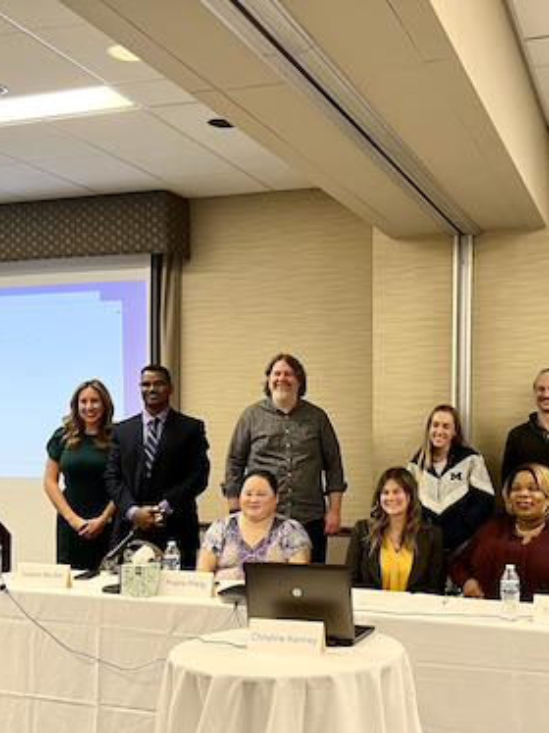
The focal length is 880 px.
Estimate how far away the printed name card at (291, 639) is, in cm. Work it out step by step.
Endpoints: (248, 634), (325, 638)
Real size ~ 20.5 cm
Size in the image = sqrt((325 - 248)**2 + (638 - 634)**2) = 77 px
Distance = focal length * real size / size in the image = 880 * 20.5 / 77 = 234.3 cm
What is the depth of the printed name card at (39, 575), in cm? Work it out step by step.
Endpoints: (12, 573), (71, 576)
Real size ~ 22.2 cm
Size in the image = sqrt((71 - 12)**2 + (576 - 573)**2) = 59 px
Distance = focal length * real size / size in the image = 880 * 22.2 / 59 = 331.1 cm
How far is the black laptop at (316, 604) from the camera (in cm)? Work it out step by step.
Endpoints: (243, 566), (373, 629)
Real size ~ 39.5 cm
Size in the image = sqrt((373 - 243)**2 + (629 - 566)**2) = 144 px
Distance = focal length * real size / size in the image = 880 * 39.5 / 144 = 241.4 cm
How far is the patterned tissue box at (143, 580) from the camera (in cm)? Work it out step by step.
Endpoints: (120, 579), (160, 579)
Real size ~ 14.0 cm
Size in the image = 160 - 120 = 40 px
Distance = focal length * real size / size in the image = 880 * 14.0 / 40 = 308.0 cm
